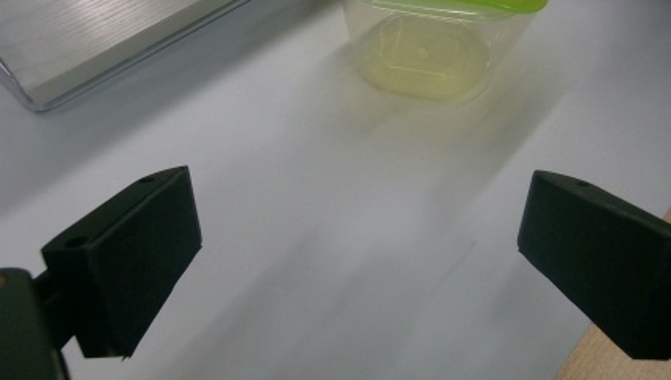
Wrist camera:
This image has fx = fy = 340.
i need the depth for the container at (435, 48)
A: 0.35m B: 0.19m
B
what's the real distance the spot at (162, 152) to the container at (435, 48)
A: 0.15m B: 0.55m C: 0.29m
A
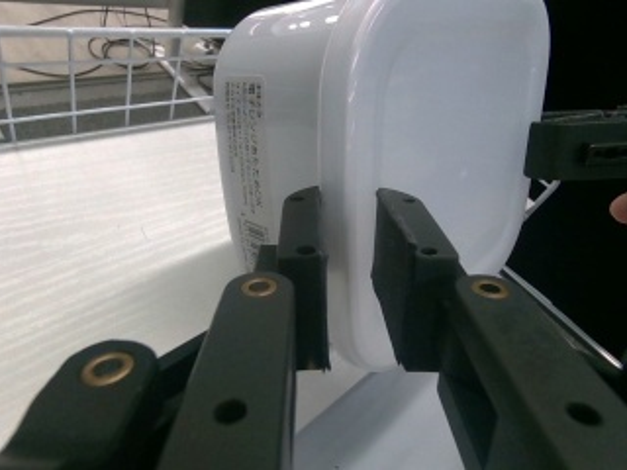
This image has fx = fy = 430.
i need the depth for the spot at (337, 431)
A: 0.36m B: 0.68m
A
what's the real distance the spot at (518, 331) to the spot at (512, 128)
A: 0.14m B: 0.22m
A
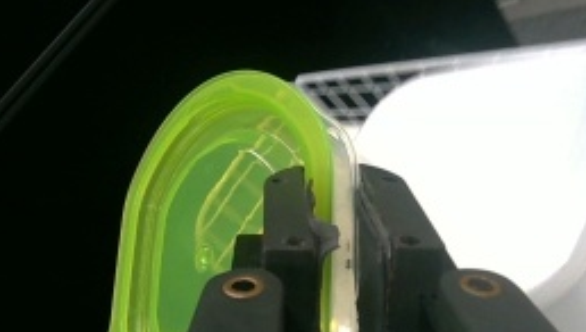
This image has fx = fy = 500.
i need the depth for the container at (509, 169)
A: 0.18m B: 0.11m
A
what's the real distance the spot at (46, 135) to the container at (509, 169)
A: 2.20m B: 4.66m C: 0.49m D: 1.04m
D
